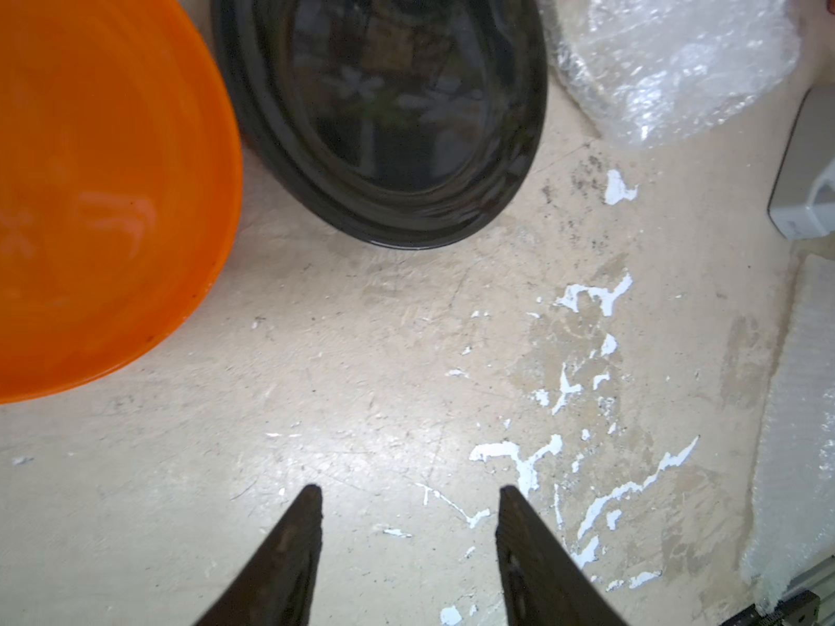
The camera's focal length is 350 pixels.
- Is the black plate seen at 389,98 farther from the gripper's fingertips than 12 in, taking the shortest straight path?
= No.
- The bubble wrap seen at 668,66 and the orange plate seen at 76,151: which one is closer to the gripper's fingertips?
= orange plate
